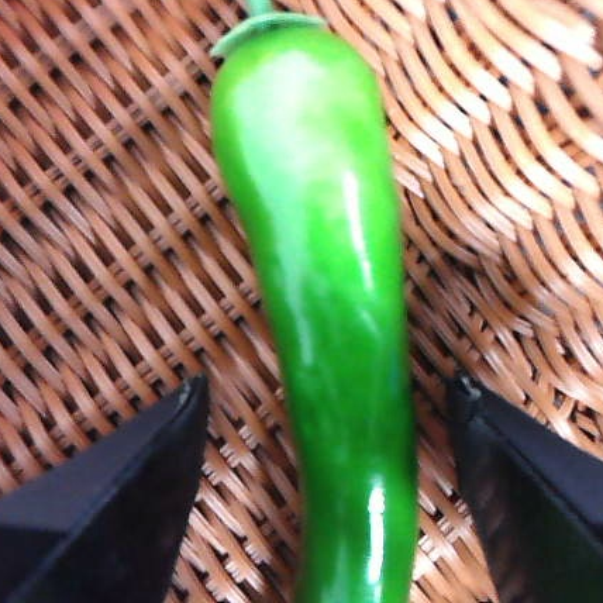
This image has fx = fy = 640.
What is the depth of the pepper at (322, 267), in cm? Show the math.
Actual size ≈ 2.8 cm
Edges: (258, 279), (402, 254)
Apparent size = sqrt((402 - 258)^2 + (279 - 254)^2) = 146 px
Distance = focal length * actual size / apparent size = 640 * 2.8 / 146 = 12.3 cm
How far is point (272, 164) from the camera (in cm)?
11.5
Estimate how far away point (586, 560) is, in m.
0.08
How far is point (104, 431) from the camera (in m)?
0.14
